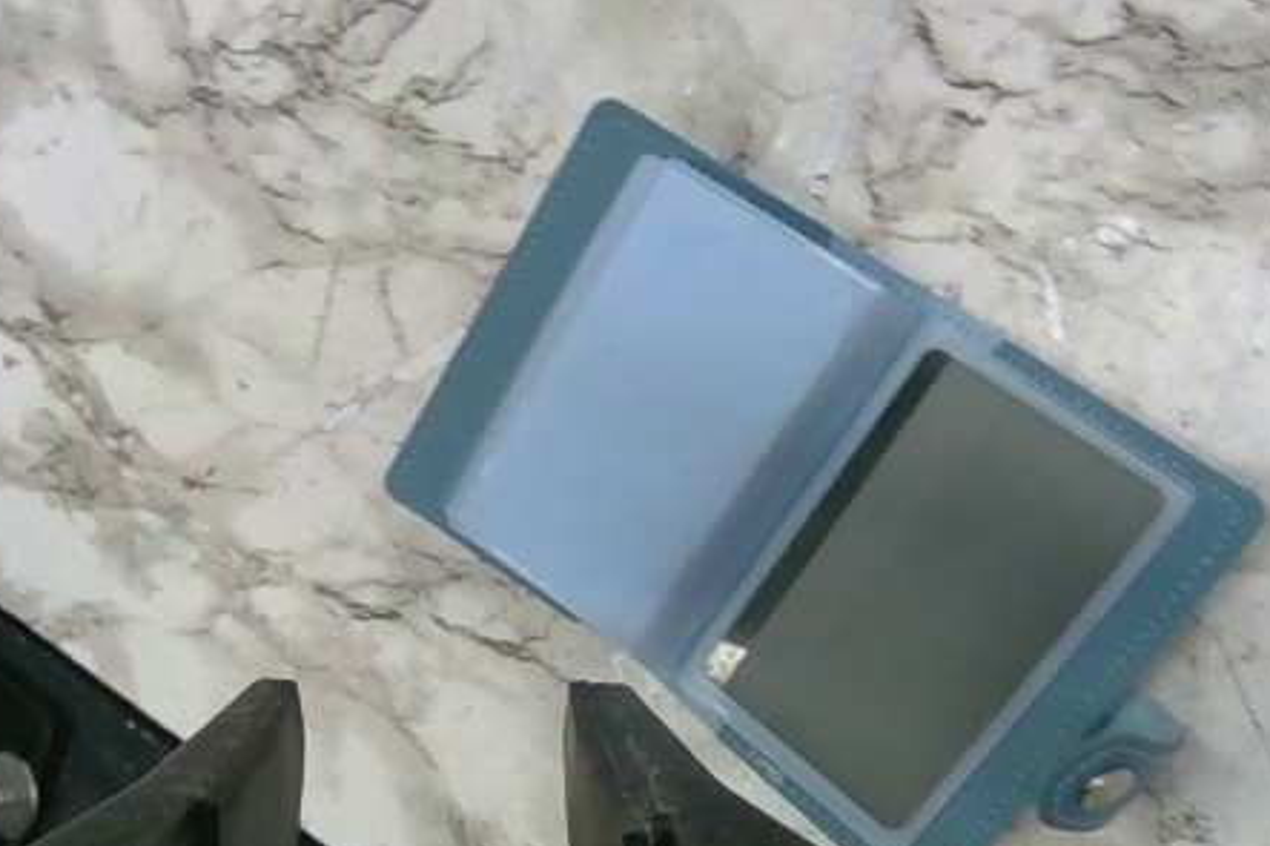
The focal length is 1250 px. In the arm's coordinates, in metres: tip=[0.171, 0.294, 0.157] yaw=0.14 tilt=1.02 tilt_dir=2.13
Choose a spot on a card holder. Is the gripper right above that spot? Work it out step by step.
Card holder: pixel (784, 474)
Going straight down, the gripper lands at: (813, 648)
Gap right in the picture ≈ -0.004 m
Gap up in the picture ≈ 0.037 m
Picture right, in the arm's axes = (cos(yaw), sin(yaw)) = (cos(0.14), sin(0.14)) = (0.990, 0.140)
Picture up, in the arm's axes = (-sin(yaw), cos(yaw)) = (-0.140, 0.990)
Move = gap right × picture right + gap up × picture up = -0.004 × (0.990, 0.140) + 0.037 × (-0.140, 0.990) = (-0.009, 0.036) m
Target = tip + move = (0.171, 0.294) + (-0.009, 0.036) = (0.162, 0.330) m
Length of the move = √((-0.009)² + 0.036²) = 0.037 m
Lined up (within 0.02 m)? 0.037 ≥ 0.02, so no
